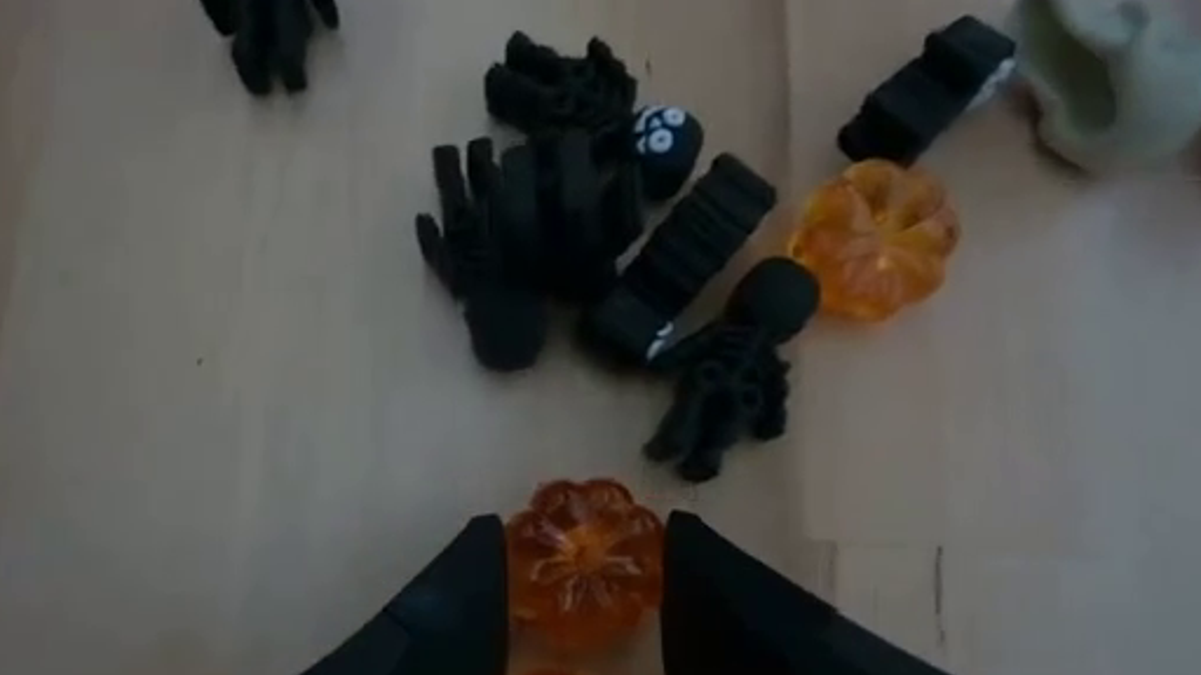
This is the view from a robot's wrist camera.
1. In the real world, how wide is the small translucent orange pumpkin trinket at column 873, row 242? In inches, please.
0.9 inches
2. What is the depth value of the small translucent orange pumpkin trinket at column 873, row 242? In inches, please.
4.4 inches
